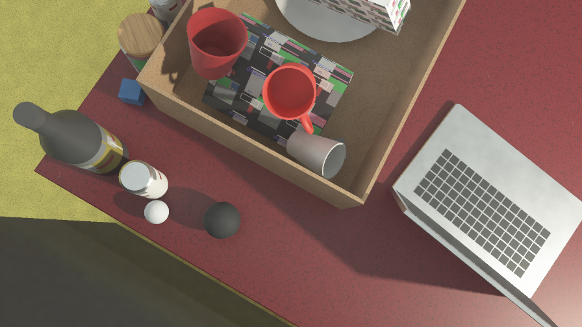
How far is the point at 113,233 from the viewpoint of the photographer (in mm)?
1260

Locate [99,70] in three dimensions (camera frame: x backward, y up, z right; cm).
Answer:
(-154.9, 33.2, -68.4)

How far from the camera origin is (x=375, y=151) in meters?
0.773

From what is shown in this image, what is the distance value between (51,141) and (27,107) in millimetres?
77

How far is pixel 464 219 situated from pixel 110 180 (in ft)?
2.223

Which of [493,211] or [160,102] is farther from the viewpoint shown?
[493,211]

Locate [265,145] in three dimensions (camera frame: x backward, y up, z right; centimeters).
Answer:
(-84.0, 3.6, -5.0)

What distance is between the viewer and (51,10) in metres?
1.567

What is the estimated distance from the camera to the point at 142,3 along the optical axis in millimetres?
1601

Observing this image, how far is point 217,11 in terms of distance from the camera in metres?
0.670

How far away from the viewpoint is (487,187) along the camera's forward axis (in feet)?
2.811

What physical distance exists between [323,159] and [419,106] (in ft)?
0.996

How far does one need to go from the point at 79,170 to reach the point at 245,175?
0.306 metres

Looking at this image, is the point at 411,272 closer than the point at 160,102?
No

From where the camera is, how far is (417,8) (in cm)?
91.4

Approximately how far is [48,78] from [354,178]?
124.3 centimetres

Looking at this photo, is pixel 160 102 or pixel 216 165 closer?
pixel 160 102

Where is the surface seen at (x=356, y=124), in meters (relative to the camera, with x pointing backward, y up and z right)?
(-0.863, 0.078, 0.131)

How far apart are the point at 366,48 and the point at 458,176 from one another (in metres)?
0.317

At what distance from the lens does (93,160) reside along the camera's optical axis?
676 millimetres

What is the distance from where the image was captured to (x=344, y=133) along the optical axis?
858 mm
